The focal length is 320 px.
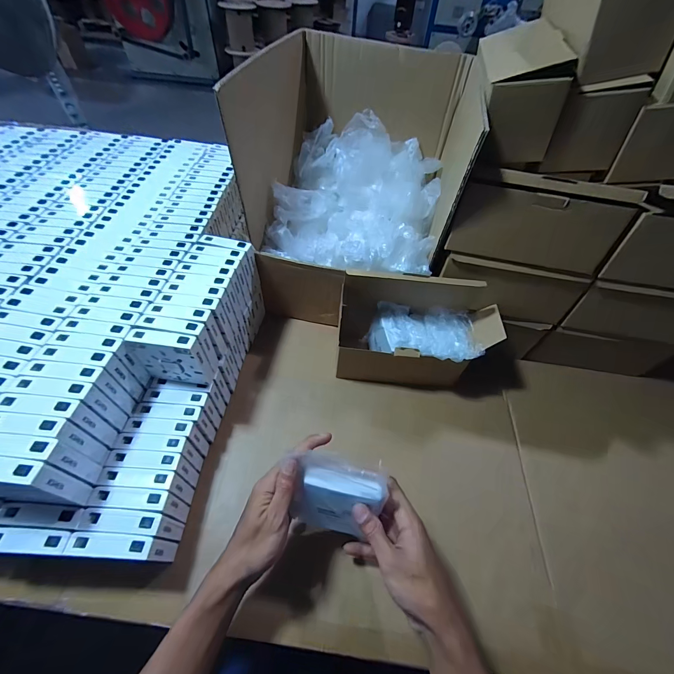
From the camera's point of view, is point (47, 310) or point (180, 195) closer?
point (47, 310)

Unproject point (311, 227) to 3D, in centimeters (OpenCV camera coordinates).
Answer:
(-4.4, -19.1, 55.5)

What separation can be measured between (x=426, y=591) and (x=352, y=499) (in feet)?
0.332

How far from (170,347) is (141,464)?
14.4 centimetres

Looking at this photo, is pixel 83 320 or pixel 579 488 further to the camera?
pixel 579 488

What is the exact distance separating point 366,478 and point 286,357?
0.322m

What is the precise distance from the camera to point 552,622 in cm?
38.3

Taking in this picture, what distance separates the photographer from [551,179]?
39.2cm

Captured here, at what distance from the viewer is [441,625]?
0.283 meters

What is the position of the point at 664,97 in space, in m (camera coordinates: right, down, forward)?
(0.390, -0.285, 0.378)

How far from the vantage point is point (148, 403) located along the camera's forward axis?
17.18 inches

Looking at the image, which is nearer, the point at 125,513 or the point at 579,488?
the point at 125,513

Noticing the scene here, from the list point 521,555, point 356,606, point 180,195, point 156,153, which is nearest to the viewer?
point 356,606

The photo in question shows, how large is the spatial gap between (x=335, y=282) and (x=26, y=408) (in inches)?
16.57

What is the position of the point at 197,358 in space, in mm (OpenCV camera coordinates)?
(-179, 27, 410)

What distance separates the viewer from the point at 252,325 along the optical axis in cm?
58.7

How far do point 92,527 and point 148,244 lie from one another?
15.12 inches

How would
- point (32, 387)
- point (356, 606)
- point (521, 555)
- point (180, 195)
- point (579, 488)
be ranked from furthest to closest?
point (180, 195) → point (579, 488) → point (521, 555) → point (356, 606) → point (32, 387)

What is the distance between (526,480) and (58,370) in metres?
0.641

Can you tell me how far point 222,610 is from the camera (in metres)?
0.300

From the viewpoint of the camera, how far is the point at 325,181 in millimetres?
605

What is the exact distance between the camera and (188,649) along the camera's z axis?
0.931 feet

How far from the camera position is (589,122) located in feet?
1.348
